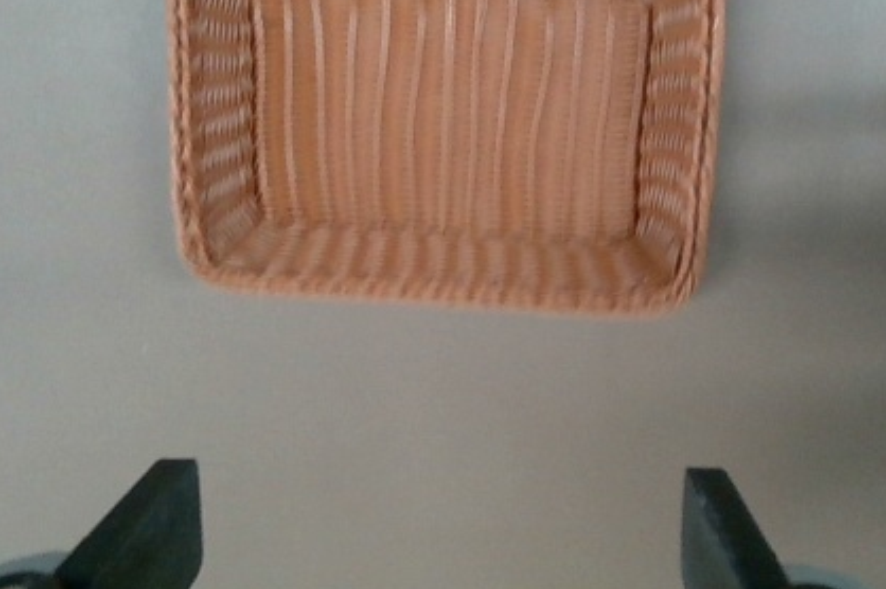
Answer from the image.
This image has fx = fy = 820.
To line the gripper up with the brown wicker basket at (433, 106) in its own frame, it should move 0.033 meters left and 0.092 meters up.
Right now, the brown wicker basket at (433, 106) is 0.434 meters from the gripper tips.
